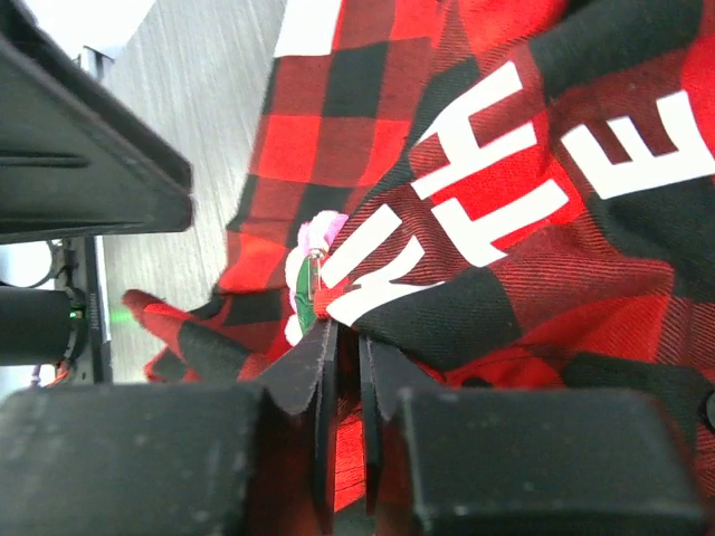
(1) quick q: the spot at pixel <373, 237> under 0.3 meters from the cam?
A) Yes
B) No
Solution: A
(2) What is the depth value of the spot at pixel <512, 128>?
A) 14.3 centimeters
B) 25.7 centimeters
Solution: A
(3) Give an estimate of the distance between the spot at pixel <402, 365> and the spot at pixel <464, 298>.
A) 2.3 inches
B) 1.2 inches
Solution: B
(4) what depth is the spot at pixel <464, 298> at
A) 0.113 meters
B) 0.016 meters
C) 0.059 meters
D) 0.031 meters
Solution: A
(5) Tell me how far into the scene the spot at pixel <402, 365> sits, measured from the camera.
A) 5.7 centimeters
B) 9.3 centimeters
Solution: B
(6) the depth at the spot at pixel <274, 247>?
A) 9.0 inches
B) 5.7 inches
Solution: A
